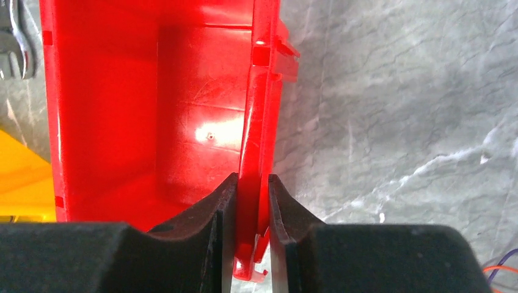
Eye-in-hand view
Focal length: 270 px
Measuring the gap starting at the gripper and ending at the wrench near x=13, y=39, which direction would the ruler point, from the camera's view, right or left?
left
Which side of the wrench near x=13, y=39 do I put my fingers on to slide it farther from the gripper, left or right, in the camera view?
right
